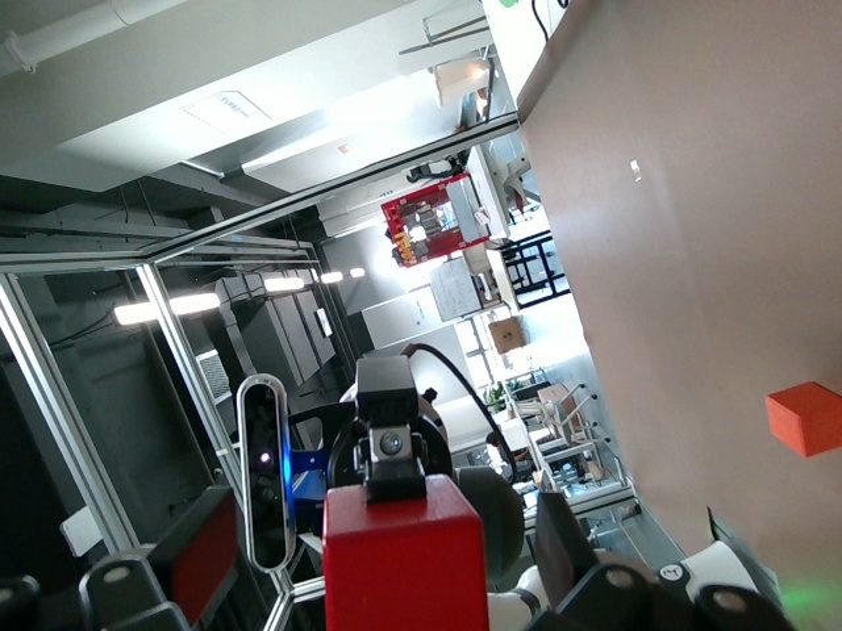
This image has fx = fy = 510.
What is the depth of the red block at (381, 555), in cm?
13.3
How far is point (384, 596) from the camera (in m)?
0.13
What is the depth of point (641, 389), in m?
1.17
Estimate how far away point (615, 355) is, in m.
1.31
